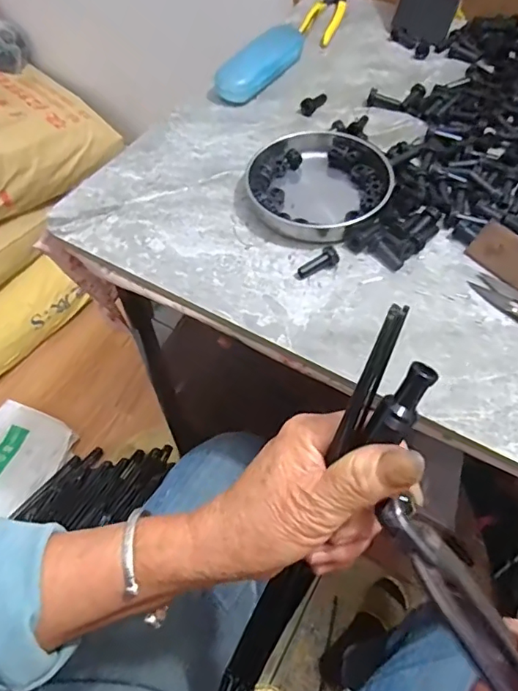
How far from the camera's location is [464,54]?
696mm

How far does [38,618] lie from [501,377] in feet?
1.169

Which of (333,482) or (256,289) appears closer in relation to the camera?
(333,482)

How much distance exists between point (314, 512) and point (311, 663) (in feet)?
3.024

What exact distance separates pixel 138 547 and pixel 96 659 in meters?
0.240

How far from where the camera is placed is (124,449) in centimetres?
120.9

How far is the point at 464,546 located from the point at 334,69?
0.956 metres

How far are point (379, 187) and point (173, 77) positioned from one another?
1.565m

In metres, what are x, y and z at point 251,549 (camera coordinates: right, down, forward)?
(-0.004, 0.098, 0.252)

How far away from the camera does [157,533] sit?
27.2cm

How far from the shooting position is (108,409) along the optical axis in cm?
129.8

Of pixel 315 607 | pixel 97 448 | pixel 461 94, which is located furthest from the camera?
pixel 97 448

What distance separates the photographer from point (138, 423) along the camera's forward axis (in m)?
1.283

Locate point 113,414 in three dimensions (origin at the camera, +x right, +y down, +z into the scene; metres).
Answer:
(-0.358, 0.171, 1.292)

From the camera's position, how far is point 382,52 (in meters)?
0.711

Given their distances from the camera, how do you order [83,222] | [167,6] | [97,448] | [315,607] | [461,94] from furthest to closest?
1. [167,6]
2. [97,448]
3. [315,607]
4. [461,94]
5. [83,222]

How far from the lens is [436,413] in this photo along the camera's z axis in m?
0.396

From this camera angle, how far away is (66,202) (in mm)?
549

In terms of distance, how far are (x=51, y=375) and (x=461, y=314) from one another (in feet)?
3.836

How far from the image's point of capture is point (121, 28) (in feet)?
5.581

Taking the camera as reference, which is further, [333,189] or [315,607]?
[315,607]

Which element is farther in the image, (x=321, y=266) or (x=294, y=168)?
(x=294, y=168)

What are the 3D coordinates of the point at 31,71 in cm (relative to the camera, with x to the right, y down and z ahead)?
(-58.4, -70.4, 134.3)
